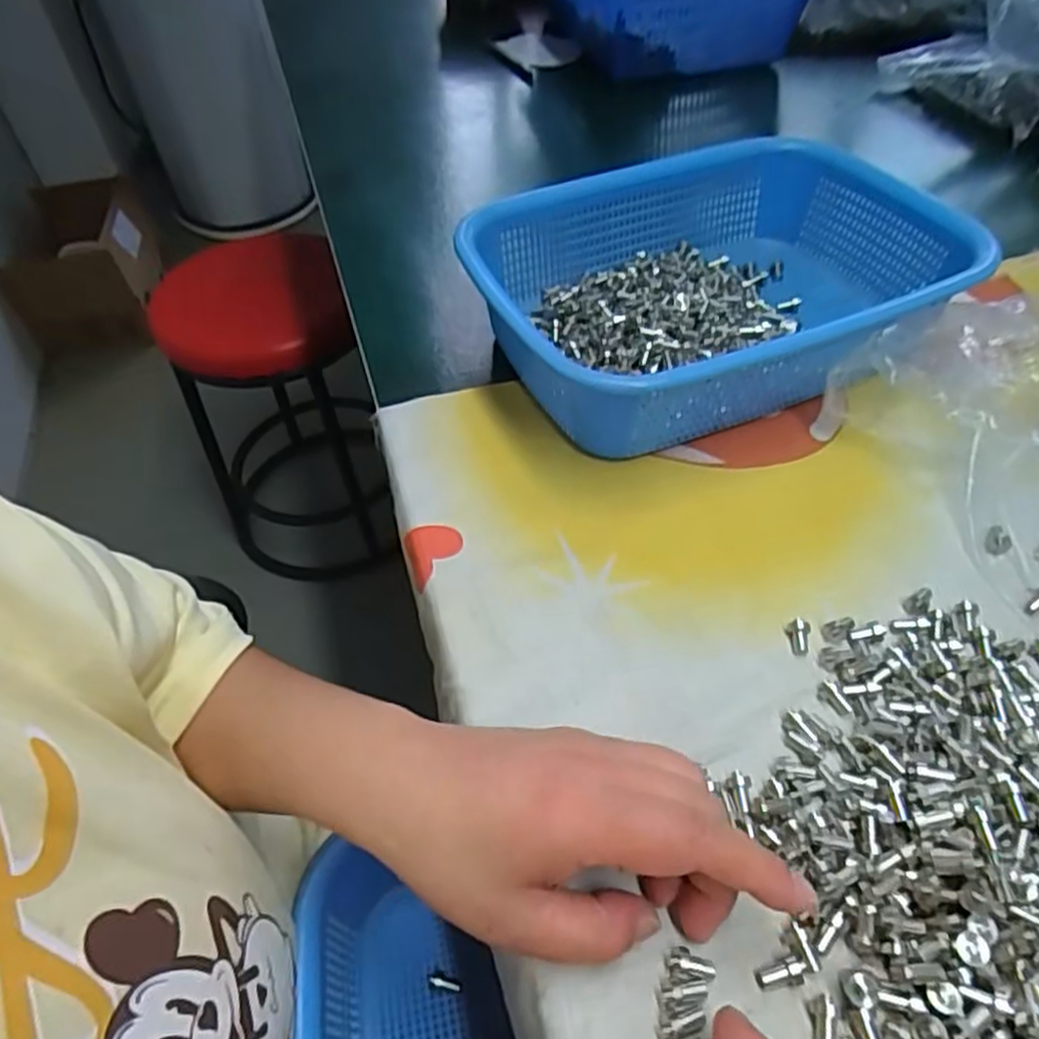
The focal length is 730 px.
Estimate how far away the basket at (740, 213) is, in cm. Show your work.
Edges: (523, 385), (989, 230)
Actual span ~ 30.7 cm
Span in the image = sqrt((989 - 523)**2 + (385 - 230)**2) = 491 px
Distance from the camera = focal length * actual span / span in the image = 730 * 30.7 / 491 = 45.6 cm
